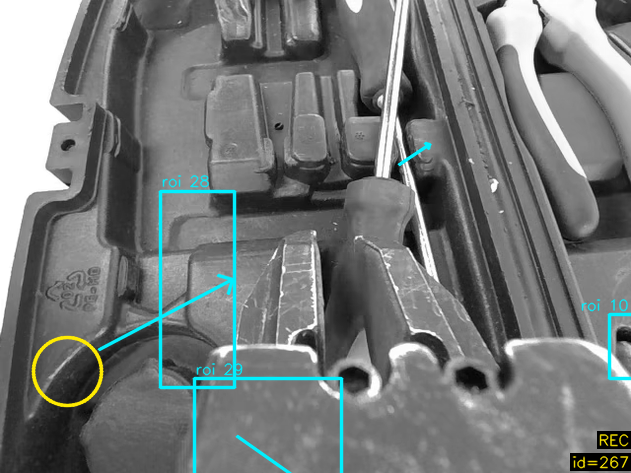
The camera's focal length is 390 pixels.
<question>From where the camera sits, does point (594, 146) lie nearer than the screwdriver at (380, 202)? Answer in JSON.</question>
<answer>{"value": false}</answer>
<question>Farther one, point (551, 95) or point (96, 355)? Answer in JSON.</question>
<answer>{"value": "point (551, 95)"}</answer>
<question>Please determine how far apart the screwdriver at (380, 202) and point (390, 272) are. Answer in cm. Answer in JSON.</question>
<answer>{"value_cm": 2.6}</answer>
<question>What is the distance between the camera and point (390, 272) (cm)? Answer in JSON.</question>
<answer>{"value_cm": 7.4}</answer>
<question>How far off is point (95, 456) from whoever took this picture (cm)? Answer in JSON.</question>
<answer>{"value_cm": 10.2}</answer>
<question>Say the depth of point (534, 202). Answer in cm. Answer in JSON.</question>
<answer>{"value_cm": 11.8}</answer>
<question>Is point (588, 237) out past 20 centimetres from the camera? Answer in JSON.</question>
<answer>{"value": false}</answer>
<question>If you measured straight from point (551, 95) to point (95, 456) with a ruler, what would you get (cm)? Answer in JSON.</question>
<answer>{"value_cm": 18.9}</answer>
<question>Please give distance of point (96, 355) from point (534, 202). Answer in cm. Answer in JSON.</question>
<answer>{"value_cm": 13.8}</answer>
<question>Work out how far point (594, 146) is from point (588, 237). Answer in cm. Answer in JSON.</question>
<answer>{"value_cm": 3.6}</answer>
